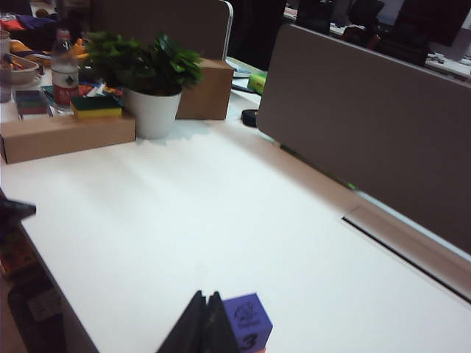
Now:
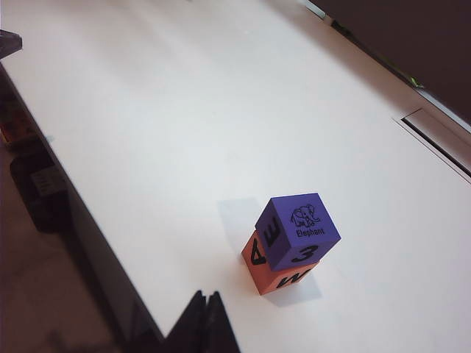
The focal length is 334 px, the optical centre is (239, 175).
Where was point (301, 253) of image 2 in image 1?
[245, 342]
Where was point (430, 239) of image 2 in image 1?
[370, 320]
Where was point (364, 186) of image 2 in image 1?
[311, 280]
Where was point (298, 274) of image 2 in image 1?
out of view
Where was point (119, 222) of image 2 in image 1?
[109, 335]
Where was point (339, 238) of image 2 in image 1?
[272, 326]
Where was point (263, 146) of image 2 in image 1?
[225, 256]
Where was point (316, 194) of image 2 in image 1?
[255, 294]
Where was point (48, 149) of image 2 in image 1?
[54, 281]
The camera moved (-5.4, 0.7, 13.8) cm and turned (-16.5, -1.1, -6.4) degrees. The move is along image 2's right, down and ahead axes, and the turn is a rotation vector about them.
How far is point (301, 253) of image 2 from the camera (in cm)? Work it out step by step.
Match in image 1: (245, 342)
Lens distortion: small
With the camera's turn undone = (245, 342) rotated by (16.5, 1.1, 6.4) degrees = (239, 234)
Parallax in x = 239 − 301 = -62 px
Pixels from centre = 239 − 239 = 0 px
Depth = (focal length × move right − pixels from centre × move ahead) / parallax = (334 × (-5.4) − 0 × 13.8) / (-62) = (-1803.6 − 0) / (-62) = -1803.6 / (-62) = 29.1 cm
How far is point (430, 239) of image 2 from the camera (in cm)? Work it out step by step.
Match in image 1: (370, 320)
Lens distortion: small
With the camera's turn undone = (370, 320) rotated by (16.5, 1.1, 6.4) degrees = (356, 229)
Parallax in x = 356 − 430 = -74 px
Pixels from centre = 356 − 239 = 117 px
Depth = (focal length × move right − pixels from centre × move ahead) / parallax = (334 × (-5.4) − 117 × 13.8) / (-74) = (-1803.6 − 1614.6) / (-74) = -3418.2 / (-74) = 46.2 cm
